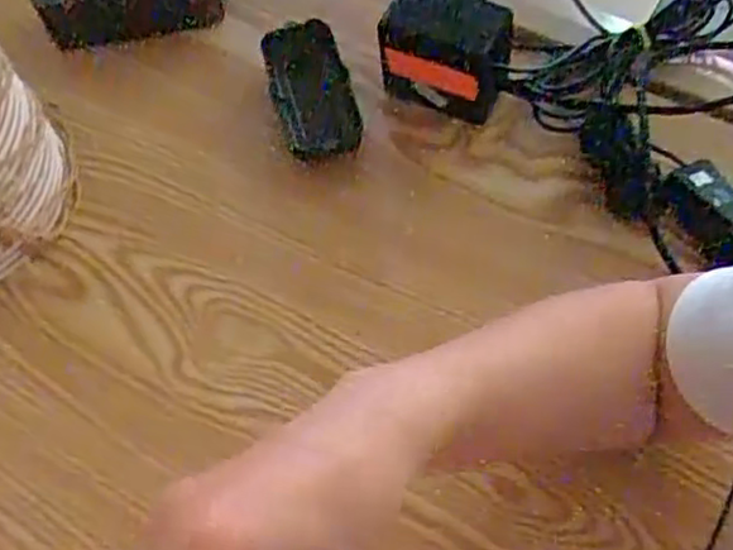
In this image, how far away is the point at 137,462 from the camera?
19.29 inches

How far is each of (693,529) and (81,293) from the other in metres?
0.389

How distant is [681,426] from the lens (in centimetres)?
44.0

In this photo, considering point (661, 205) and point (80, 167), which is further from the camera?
point (80, 167)

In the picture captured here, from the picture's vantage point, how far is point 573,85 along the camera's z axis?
1.894 feet

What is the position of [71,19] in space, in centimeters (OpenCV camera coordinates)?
(-22.1, -19.2, 63.5)

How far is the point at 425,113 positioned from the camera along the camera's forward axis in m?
0.581

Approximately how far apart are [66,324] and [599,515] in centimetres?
34.0

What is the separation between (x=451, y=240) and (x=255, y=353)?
0.146m

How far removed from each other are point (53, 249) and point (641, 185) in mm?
382

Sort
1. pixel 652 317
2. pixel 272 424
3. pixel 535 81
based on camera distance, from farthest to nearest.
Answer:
pixel 535 81 > pixel 272 424 > pixel 652 317

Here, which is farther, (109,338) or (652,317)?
(109,338)

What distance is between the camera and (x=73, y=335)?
53.0 cm

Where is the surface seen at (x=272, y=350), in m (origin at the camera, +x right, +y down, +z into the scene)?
(-0.058, 0.046, 0.519)

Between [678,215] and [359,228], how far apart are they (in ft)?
0.659

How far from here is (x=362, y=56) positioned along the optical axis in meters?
0.594

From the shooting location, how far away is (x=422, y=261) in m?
0.553

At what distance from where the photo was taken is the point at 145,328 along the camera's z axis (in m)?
0.532

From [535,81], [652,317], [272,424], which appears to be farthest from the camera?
[535,81]

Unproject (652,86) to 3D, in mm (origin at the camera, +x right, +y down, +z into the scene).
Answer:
(203, -134, 599)

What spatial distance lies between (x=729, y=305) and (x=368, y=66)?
1.038 feet

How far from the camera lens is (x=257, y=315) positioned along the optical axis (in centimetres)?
53.4

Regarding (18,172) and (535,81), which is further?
(535,81)
